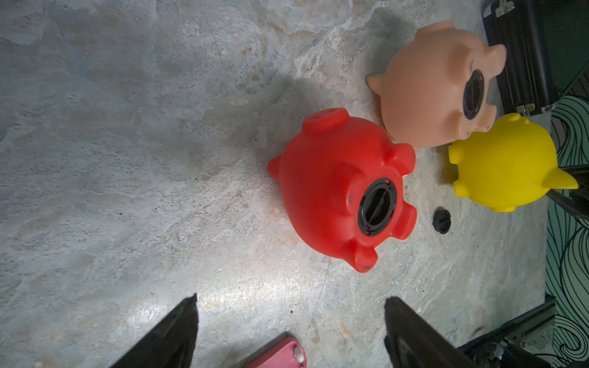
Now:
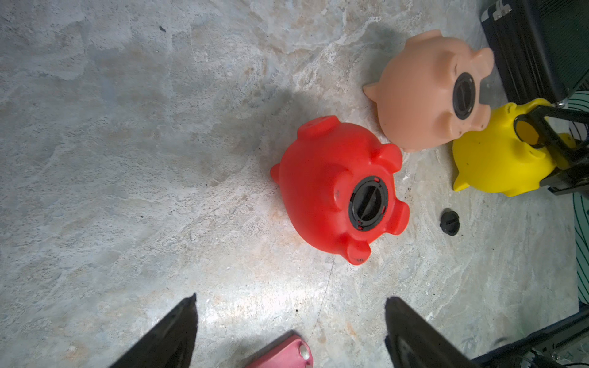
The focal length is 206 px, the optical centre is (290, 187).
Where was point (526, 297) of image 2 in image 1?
[502, 290]
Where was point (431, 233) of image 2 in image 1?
[424, 232]
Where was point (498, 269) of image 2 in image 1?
[481, 265]
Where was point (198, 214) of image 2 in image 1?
[187, 211]
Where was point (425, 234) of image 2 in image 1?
[418, 232]
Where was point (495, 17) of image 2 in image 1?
[498, 14]
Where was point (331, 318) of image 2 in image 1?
[326, 317]
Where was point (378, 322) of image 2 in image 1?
[371, 319]
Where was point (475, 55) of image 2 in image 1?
[489, 52]
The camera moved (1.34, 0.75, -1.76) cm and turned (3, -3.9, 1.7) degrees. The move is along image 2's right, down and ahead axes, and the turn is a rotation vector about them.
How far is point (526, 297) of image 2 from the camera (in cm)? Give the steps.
Same point in image 1: (502, 290)
Lens distortion: small, but non-square pixels can throw off triangulation
Depth by eye ≈ 41.4 cm
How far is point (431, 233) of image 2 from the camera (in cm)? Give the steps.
Same point in image 1: (424, 232)
Lens distortion: small
Without the rotation = (424, 232) rotated by (-3, 3.9, -1.7) degrees = (448, 241)
Disparity in x = 448 - 431 = 17 px
Pixels from centre = 448 - 290 = 158 px
Depth = (focal length × move right - pixels from centre × move ahead) / disparity = (206 × 1.34 - 158 × (-1.76)) / 17 = (276.04 - (-278.08)) / 17 = 554.12 / 17 = 32.6 cm
